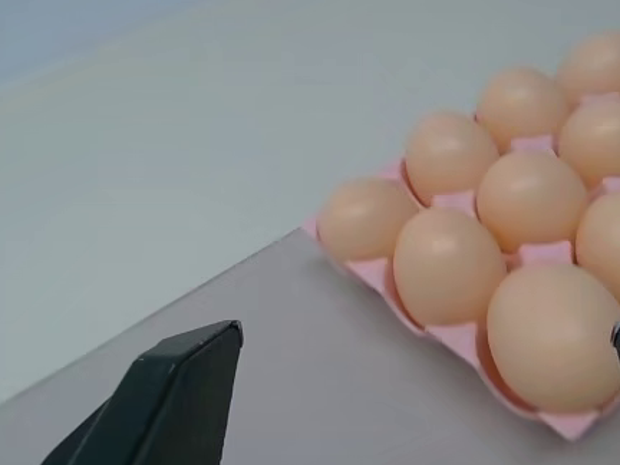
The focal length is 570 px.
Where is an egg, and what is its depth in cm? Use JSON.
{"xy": [553, 316], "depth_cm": 16.6}
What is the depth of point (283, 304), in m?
0.244
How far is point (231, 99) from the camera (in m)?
0.401
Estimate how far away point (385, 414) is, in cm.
19.7
